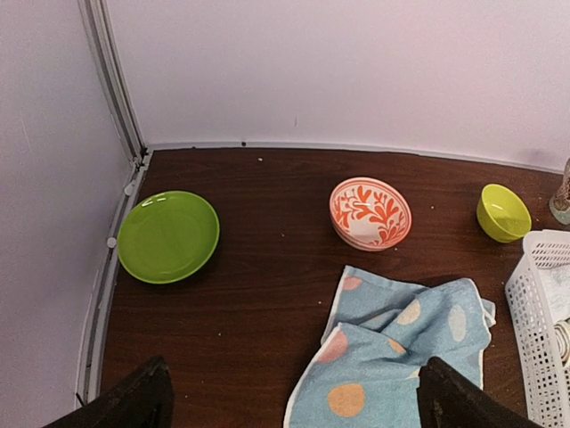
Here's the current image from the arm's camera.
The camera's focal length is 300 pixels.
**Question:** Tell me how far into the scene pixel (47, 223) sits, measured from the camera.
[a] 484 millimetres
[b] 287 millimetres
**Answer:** b

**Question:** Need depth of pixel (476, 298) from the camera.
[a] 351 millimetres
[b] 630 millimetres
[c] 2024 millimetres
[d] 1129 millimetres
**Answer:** a

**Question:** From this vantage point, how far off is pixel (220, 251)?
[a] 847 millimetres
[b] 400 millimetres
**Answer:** b

